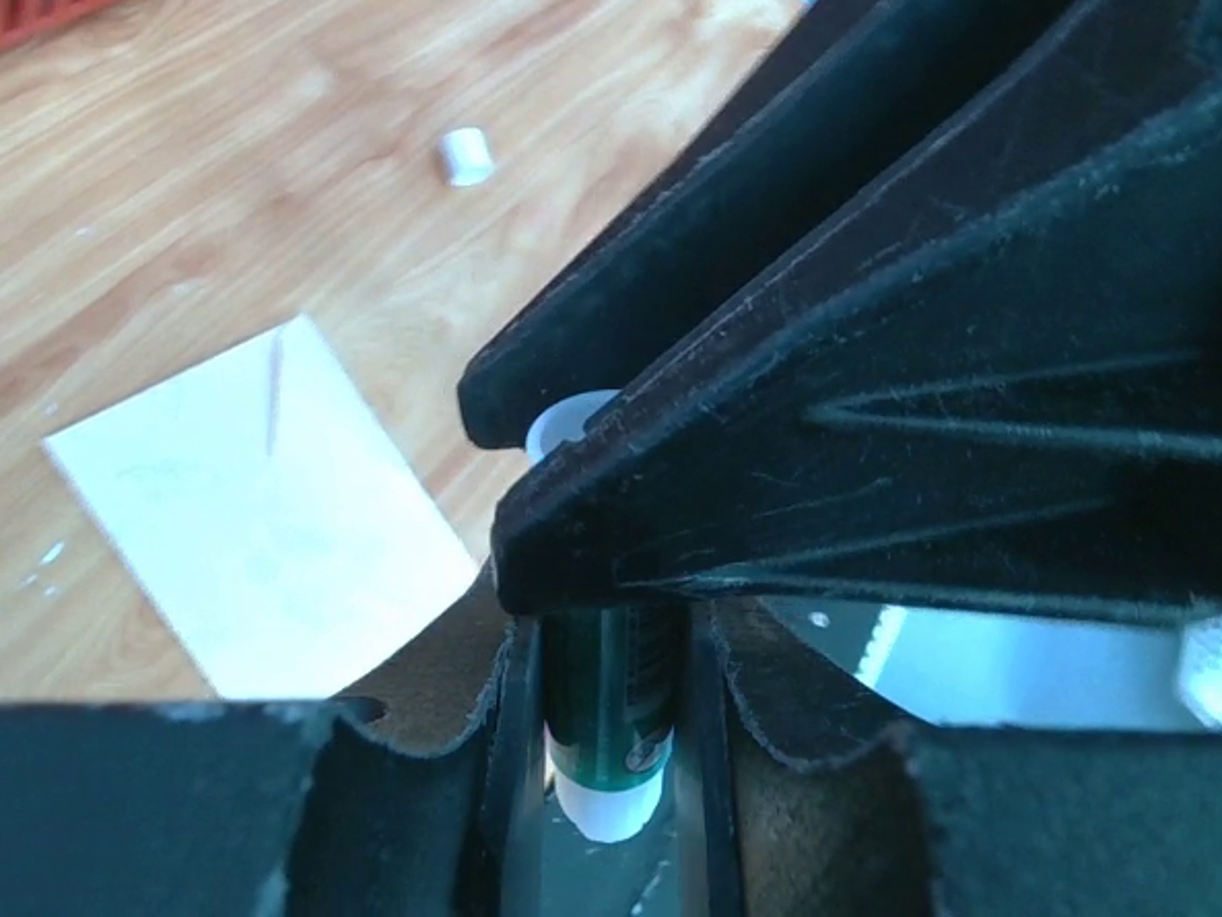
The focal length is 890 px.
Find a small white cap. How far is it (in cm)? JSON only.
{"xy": [466, 155], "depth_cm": 43.9}
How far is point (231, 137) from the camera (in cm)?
39.4
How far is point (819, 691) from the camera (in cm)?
7.5
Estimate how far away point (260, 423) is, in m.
0.37
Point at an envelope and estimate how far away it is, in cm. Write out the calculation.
Position in the image: (260, 505)
Endpoints: (148, 595), (385, 435)
Span in pixels = √((385 − 148)² + (595 − 435)²) = 286 px
Actual span ≈ 11.2 cm
Distance from the camera = focal length × actual span ÷ span in pixels = 890 × 11.2 ÷ 286 = 34.9 cm
